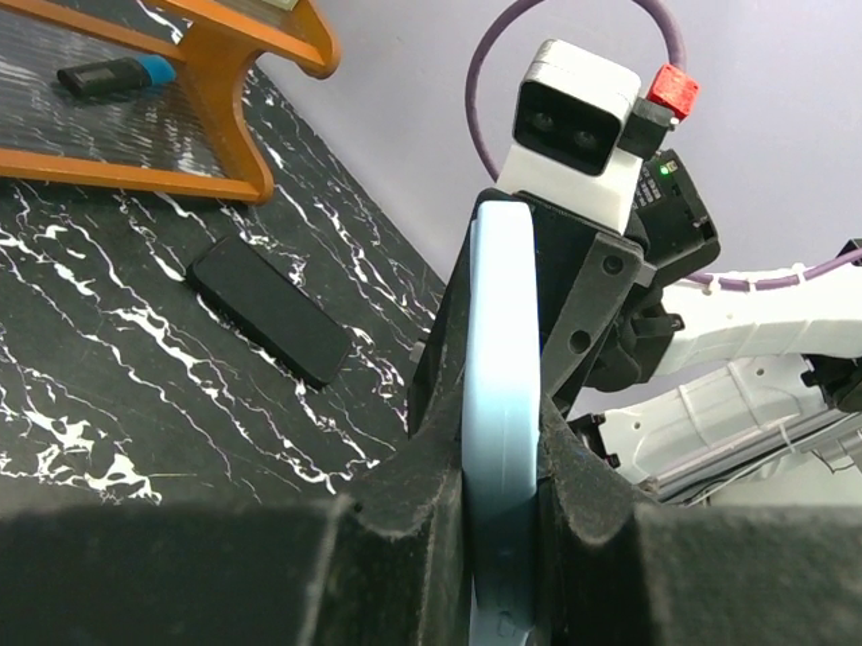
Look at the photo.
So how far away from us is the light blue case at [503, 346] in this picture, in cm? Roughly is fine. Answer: approx. 10 cm
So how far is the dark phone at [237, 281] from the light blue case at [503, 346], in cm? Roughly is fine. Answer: approx. 46 cm
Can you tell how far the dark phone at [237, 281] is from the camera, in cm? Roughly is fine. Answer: approx. 49 cm
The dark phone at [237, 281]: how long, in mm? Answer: approx. 147 mm
